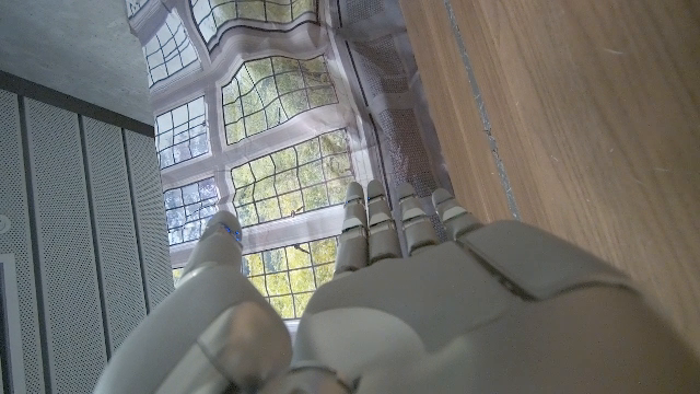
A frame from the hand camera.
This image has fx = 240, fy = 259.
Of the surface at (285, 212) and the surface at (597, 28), the surface at (597, 28) is lower.
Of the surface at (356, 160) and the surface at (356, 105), the surface at (356, 105) is lower.
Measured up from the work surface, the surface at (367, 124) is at 15.5 cm.
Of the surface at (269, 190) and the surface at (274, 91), the surface at (274, 91) is lower.
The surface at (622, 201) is 0.0 cm above the work surface.
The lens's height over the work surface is 14.5 cm.
